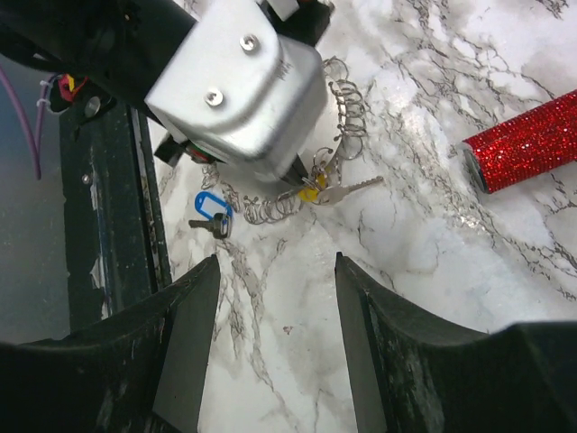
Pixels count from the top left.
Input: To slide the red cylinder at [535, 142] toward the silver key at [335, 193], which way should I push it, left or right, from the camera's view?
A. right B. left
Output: B
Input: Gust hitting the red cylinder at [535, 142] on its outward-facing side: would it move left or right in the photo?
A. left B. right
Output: A
